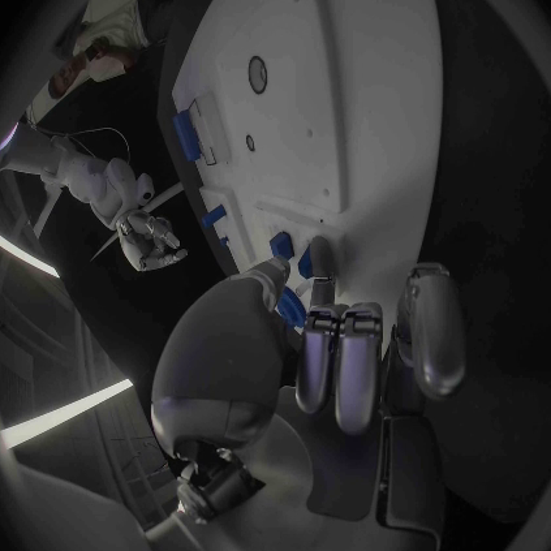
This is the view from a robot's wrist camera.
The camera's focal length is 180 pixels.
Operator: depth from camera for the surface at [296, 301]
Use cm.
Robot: 24.4
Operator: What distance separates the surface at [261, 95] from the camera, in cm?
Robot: 10.2
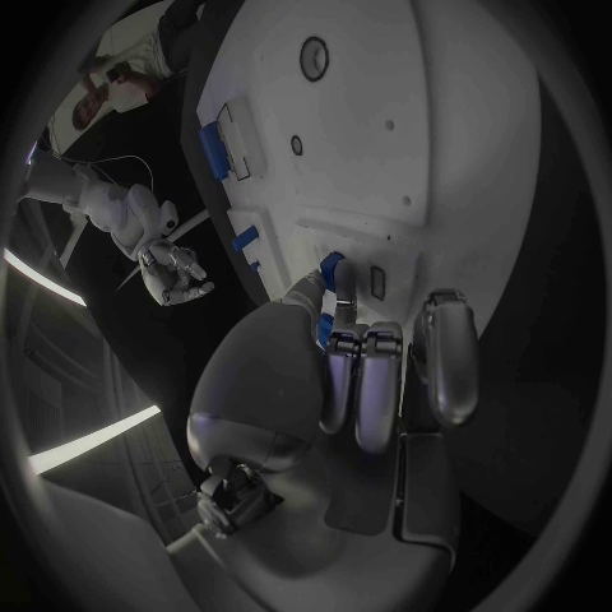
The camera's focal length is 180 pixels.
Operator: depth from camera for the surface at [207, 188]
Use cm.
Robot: 39.8
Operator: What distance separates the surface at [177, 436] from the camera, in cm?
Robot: 105.3
